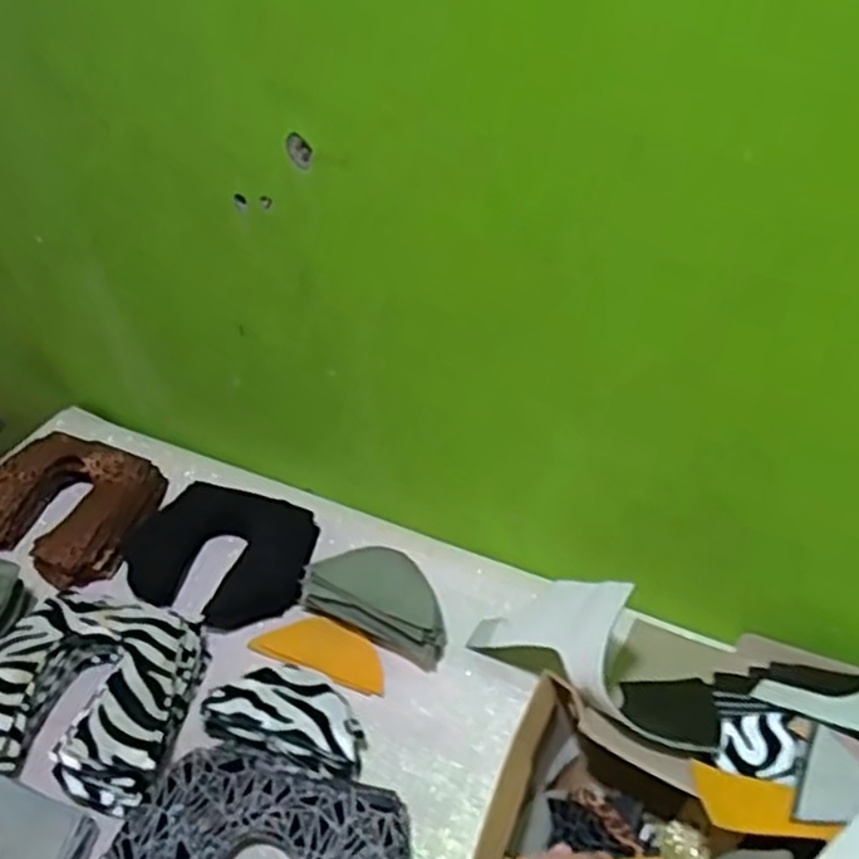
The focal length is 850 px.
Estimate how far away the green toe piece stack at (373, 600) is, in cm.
67.6
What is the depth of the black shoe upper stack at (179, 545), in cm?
74.2
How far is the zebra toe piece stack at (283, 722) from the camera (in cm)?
60.9
